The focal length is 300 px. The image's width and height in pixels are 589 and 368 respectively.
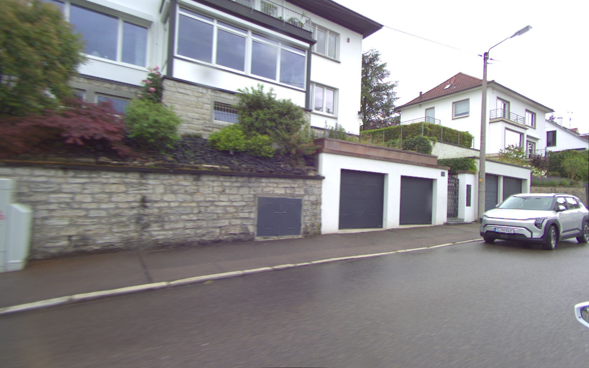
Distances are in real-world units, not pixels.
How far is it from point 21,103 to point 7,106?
0.86 metres

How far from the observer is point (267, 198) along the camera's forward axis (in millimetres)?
8872

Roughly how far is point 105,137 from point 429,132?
1740 cm

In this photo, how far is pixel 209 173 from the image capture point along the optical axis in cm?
801

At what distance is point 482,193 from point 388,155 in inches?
254

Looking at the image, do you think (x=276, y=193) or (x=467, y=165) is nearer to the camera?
(x=276, y=193)

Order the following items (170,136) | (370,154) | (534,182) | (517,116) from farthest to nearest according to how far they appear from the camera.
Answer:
(517,116) > (534,182) > (370,154) > (170,136)

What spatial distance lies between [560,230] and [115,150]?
41.7 feet

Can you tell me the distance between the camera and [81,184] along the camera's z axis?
6457 mm

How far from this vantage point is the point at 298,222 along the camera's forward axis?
9469 millimetres

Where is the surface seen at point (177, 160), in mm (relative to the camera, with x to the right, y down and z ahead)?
(-3032, -628, 7706)

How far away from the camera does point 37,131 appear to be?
6257 mm

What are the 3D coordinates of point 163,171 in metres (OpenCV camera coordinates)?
(-3.26, -0.35, 7.40)

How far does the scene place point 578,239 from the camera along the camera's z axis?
9895 millimetres

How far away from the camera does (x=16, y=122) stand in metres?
6.01

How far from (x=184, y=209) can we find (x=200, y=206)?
1.36 feet

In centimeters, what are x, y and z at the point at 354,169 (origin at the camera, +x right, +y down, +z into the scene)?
(211, -61, 1109)

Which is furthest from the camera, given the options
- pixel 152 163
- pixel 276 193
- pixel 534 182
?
pixel 534 182

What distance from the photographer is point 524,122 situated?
3171 centimetres

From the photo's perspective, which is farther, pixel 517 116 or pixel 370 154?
pixel 517 116

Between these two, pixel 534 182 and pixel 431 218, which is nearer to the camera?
pixel 431 218

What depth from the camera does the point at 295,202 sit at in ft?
30.7

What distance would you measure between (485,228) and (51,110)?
39.3 feet
